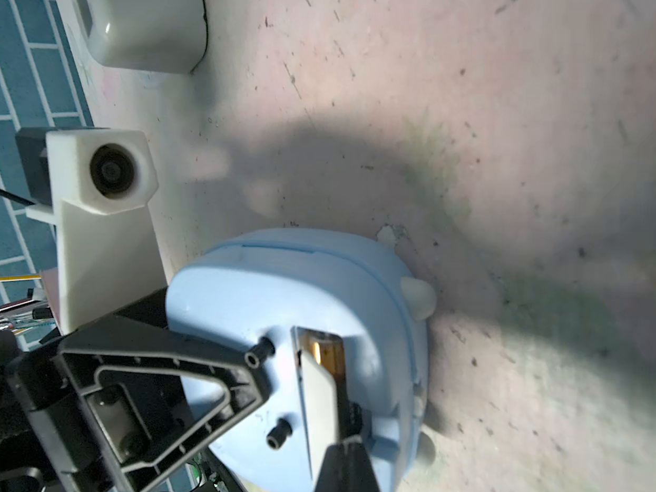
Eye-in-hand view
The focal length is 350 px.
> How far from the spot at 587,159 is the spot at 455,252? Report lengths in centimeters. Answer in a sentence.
A string stretched from the spot at 455,252 to the spot at 587,159 would measure 4.1 centimeters.
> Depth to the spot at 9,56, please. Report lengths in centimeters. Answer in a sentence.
The depth of the spot at 9,56 is 52.8 centimeters.
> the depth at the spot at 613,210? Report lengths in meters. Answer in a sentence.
The distance from the camera to the spot at 613,210 is 0.075 meters.
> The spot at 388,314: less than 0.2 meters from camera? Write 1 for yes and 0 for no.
1
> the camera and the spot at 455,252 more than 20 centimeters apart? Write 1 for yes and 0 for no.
0
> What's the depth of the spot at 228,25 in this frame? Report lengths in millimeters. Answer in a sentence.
Measured from the camera, the spot at 228,25 is 175 millimeters away.
